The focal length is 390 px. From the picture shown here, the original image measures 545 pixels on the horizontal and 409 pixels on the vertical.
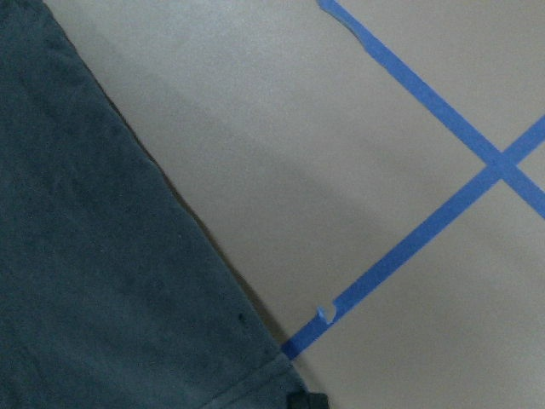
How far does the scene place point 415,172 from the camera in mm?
224

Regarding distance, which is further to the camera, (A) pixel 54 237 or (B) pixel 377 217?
(A) pixel 54 237

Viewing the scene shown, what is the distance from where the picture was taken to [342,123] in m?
0.235

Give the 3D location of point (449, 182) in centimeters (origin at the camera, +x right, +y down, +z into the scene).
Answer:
(9.8, -1.1, 22.0)

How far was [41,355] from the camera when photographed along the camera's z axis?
0.244m

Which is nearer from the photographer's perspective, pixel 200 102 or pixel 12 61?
pixel 200 102

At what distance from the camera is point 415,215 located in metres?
0.221

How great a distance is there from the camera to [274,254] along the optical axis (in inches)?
9.21

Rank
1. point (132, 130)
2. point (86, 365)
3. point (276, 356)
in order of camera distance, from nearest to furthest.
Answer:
point (276, 356)
point (86, 365)
point (132, 130)

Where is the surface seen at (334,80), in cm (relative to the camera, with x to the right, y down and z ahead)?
(3.7, -7.5, 24.0)

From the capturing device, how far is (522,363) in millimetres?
202

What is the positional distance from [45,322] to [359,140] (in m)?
0.224

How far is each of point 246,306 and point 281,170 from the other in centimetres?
8.2

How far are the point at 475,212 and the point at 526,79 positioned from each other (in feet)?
0.262

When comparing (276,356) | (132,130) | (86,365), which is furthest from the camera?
(132,130)

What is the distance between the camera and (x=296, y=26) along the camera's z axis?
0.249 m

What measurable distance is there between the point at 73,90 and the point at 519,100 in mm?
278

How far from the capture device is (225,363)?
0.707 feet

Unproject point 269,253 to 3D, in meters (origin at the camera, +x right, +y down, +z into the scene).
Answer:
(-0.002, 0.030, 0.235)

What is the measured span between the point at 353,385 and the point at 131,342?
0.425 feet

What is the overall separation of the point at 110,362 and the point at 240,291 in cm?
9.0

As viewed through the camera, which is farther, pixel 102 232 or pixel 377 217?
pixel 102 232

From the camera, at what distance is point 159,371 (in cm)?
22.5
